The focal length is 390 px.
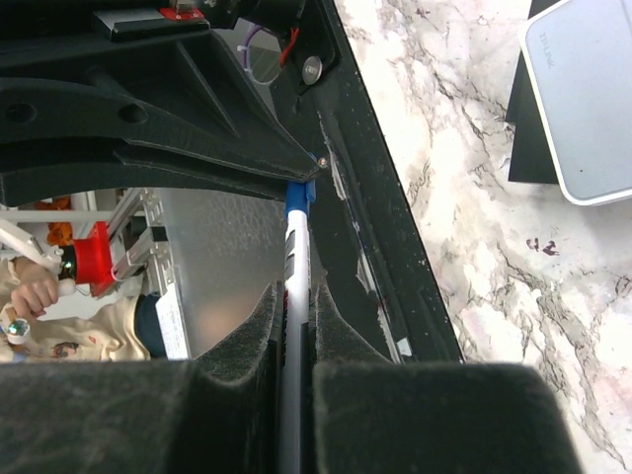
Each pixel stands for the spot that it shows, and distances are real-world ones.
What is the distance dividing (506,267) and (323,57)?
0.910 feet

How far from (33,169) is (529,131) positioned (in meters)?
0.24

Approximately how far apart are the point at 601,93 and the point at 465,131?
0.13 metres

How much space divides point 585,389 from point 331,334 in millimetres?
249

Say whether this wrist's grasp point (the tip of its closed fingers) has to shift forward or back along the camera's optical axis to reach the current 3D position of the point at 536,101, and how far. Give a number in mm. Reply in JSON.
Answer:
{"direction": "forward", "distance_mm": 70}

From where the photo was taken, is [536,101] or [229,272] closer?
[536,101]

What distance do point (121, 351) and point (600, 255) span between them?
90.7 centimetres

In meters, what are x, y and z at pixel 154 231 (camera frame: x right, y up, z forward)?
(-0.312, 0.016, 0.732)

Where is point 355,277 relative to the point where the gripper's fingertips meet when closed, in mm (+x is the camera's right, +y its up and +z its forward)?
(42, -19, 244)

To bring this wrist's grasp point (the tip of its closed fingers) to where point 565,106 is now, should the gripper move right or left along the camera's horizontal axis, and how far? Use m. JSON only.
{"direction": "right", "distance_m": 0.130}

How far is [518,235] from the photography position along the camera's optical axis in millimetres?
280

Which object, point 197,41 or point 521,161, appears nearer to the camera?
point 197,41

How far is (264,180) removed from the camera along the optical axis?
7.06 inches

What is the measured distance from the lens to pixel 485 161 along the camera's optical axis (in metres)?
0.29

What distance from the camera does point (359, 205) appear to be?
388 millimetres

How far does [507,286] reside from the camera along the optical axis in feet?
0.95

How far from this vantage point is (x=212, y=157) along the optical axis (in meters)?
0.16

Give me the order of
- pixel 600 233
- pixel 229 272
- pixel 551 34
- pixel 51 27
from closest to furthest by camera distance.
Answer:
pixel 51 27 → pixel 551 34 → pixel 600 233 → pixel 229 272

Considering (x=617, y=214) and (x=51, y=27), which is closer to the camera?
(x=51, y=27)

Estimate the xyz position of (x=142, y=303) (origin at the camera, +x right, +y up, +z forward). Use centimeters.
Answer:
(-40.9, -14.8, 89.2)

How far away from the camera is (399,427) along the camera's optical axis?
3.1 cm

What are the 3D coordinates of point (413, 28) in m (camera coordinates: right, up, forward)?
(0.082, 0.184, 0.333)

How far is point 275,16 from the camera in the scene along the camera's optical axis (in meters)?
0.41

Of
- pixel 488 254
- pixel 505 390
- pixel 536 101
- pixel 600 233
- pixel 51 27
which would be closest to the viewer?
pixel 505 390

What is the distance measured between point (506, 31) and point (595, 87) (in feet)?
0.41

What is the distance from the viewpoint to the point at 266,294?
0.422 ft

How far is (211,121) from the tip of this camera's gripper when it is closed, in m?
0.08
